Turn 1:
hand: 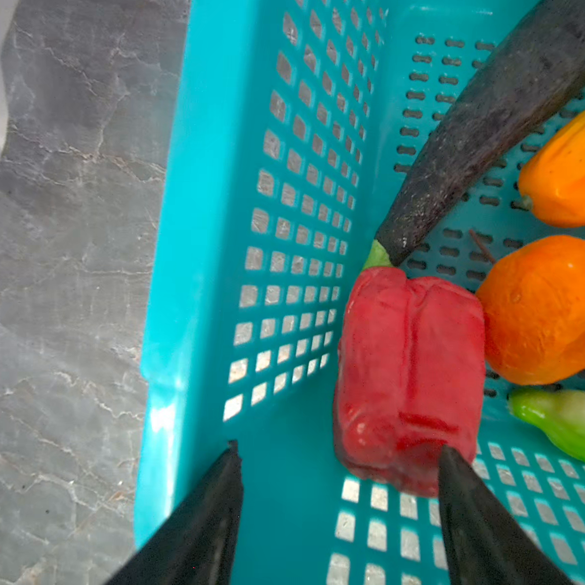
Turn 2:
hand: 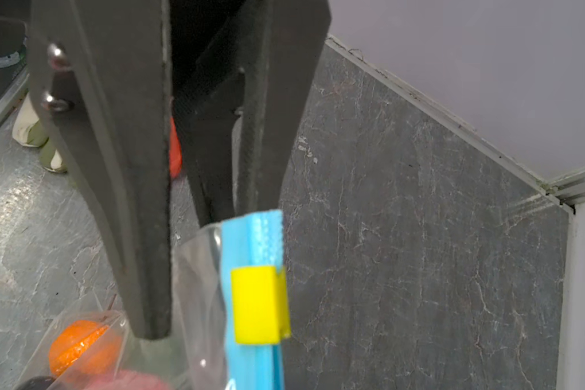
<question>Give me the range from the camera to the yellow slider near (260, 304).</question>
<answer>Approximately 3.1 inches.</answer>
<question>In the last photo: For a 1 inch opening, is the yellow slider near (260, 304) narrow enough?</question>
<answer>Yep.</answer>
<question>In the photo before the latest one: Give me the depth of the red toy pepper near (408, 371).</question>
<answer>It's roughly 4.3 inches from the lens.</answer>
